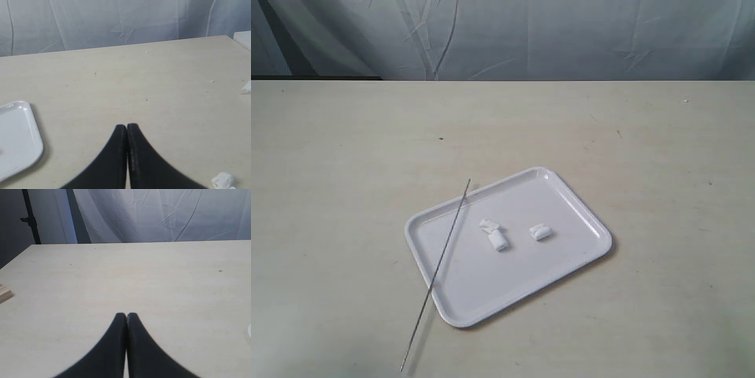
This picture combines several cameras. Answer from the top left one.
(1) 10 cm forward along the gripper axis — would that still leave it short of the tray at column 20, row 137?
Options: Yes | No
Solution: Yes
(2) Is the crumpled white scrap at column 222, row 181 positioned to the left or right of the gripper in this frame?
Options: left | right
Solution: right
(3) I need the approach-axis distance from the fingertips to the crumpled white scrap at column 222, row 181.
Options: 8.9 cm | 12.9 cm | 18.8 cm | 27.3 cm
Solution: 8.9 cm
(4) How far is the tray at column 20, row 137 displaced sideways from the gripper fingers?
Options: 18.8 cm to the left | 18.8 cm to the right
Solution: 18.8 cm to the left
